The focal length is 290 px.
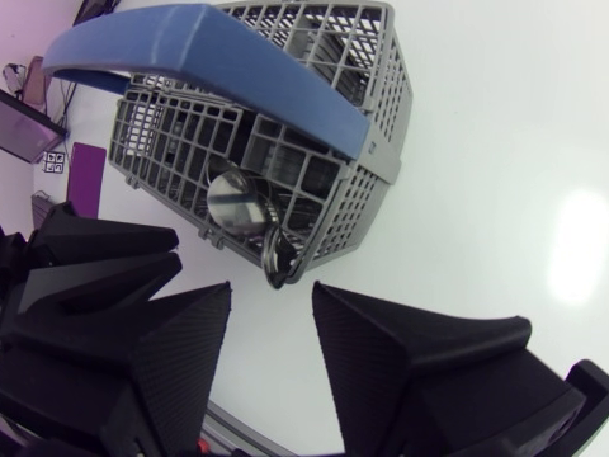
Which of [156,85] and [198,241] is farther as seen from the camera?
[198,241]

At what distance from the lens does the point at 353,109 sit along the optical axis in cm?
9.9

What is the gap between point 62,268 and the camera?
3.71 inches

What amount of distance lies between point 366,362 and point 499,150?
20.4 centimetres

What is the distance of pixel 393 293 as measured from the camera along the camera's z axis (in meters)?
0.231

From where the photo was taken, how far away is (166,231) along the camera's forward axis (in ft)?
0.444

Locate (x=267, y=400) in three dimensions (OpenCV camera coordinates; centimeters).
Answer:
(-3.9, 20.3, 29.5)

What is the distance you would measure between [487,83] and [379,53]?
0.482 feet

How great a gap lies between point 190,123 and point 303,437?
0.339 metres

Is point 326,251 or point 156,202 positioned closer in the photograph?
point 326,251

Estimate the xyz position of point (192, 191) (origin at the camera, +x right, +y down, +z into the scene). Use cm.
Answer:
(-7.0, -2.3, 17.1)

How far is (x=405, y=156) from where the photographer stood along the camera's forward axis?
22.1cm

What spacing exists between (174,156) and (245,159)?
6.9cm

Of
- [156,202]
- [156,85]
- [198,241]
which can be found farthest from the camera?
[156,202]

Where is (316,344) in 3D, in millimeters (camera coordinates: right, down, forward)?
(13, 112, 264)

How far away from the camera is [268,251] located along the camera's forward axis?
0.115 metres

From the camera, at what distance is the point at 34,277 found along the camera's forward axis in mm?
84

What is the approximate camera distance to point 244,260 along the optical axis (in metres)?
0.298

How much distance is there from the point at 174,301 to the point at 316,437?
1.007 ft

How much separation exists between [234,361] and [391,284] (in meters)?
0.208

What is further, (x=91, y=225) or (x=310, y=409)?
(x=310, y=409)

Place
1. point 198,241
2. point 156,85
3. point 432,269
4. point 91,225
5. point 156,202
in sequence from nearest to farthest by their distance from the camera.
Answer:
point 91,225 < point 156,85 < point 432,269 < point 198,241 < point 156,202

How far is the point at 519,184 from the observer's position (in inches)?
7.05
